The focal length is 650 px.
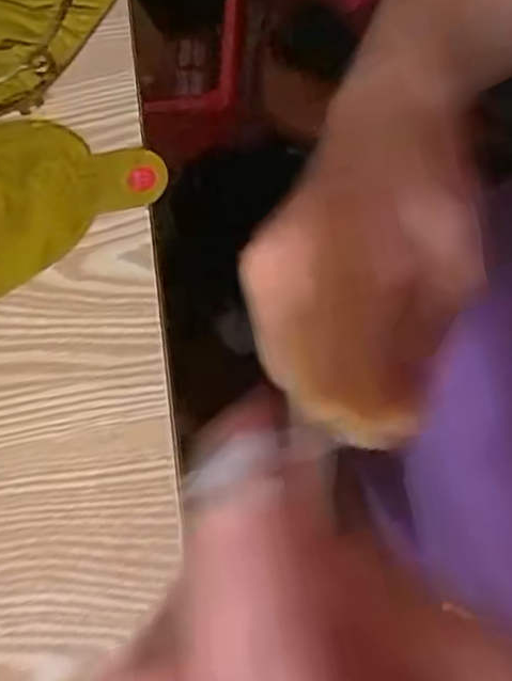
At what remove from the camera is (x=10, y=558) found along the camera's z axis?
31.1cm

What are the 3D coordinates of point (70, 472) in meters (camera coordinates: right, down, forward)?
(-0.083, 0.055, 0.316)

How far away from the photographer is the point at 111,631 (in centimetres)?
29.6

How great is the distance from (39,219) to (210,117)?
53.4cm

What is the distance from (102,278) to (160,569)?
0.455 ft

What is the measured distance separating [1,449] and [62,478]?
0.033 metres

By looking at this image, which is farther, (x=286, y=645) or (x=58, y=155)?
(x=58, y=155)

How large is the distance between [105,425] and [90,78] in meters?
0.205

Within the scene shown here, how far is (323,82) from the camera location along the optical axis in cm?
83.6

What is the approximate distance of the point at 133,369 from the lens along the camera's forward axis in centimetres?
32.6

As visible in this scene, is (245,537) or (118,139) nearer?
(245,537)

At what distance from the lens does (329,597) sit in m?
0.115

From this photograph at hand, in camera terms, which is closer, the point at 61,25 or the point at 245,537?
the point at 245,537

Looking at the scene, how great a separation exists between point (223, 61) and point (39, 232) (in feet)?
1.869

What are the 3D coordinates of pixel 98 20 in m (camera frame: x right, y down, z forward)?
(-0.100, -0.203, 0.385)

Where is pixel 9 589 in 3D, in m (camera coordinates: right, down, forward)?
(-0.103, 0.100, 0.308)

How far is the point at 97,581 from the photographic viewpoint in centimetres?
30.4

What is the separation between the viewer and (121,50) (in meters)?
0.379

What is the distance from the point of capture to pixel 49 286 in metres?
0.341

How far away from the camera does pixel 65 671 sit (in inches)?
11.59
